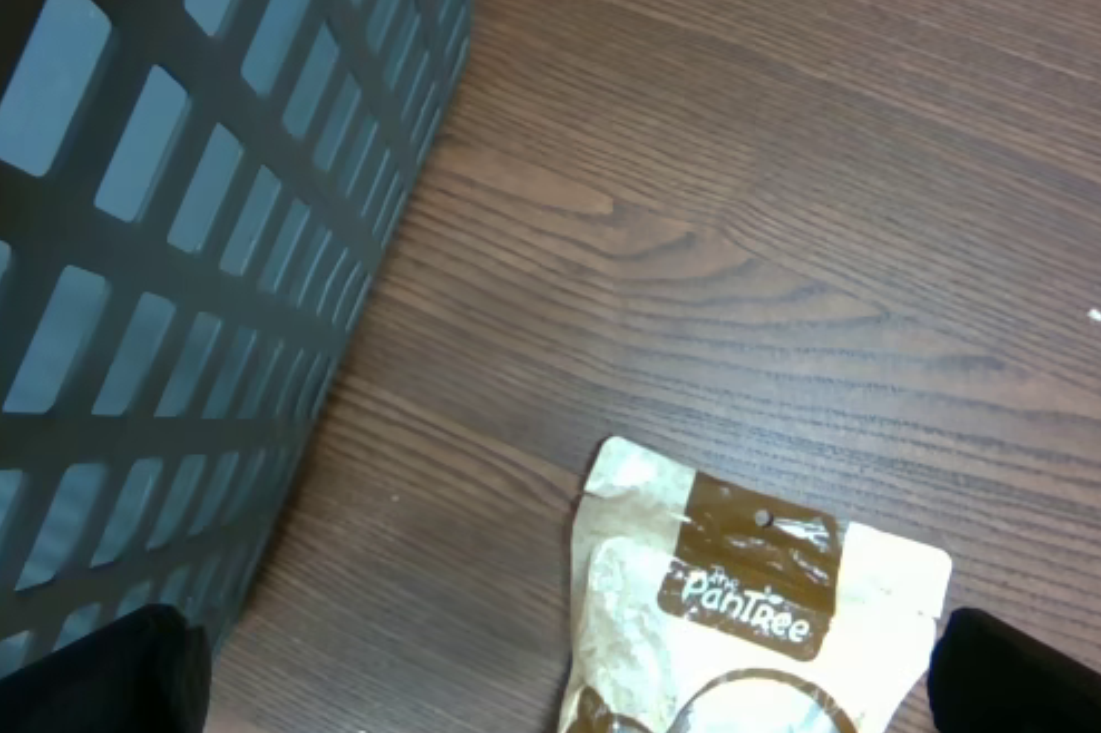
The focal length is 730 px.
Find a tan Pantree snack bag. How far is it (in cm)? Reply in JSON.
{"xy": [756, 607], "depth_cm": 29.9}
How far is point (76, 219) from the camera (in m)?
0.12
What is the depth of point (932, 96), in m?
0.33
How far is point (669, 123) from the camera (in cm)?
33.4
